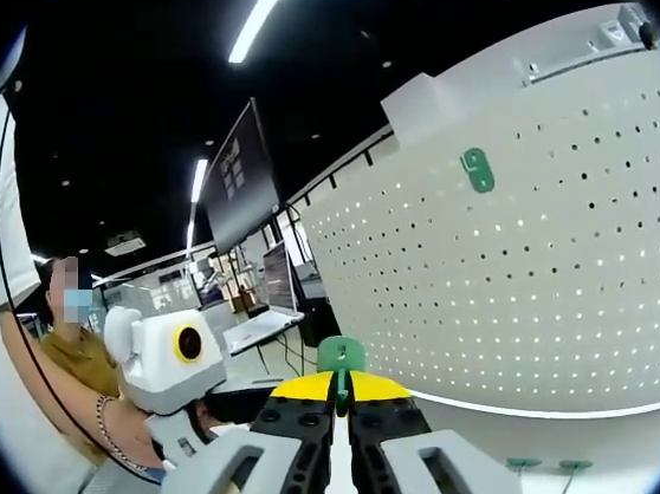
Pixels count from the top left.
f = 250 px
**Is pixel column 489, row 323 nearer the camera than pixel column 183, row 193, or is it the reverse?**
pixel column 489, row 323

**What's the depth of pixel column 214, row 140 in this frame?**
about 102.6 inches

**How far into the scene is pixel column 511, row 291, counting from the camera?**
about 8.1 inches

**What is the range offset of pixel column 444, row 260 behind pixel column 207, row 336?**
about 4.2 inches

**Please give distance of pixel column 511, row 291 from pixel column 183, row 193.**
about 166.8 inches

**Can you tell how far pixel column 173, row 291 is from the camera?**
about 182.3 inches

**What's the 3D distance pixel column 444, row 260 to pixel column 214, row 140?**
about 121.6 inches

